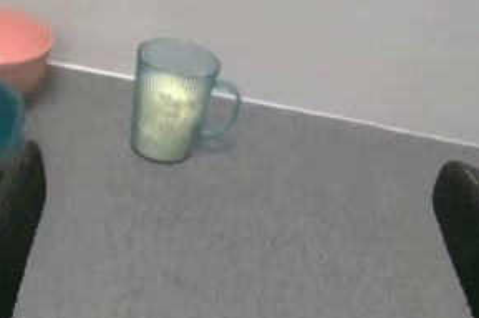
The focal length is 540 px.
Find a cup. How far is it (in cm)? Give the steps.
Position in the image: (173, 121)
Edges: (181, 159), (192, 44)
Apparent span = √((192 − 181)² + (159 − 44)²) = 116 px
Actual span ≈ 12.5 cm
Depth = focal length × actual span ÷ apparent span = 540 × 12.5 ÷ 116 = 58.2 cm
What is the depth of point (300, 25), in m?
0.680
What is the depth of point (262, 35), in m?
0.687
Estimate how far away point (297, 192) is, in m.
0.592
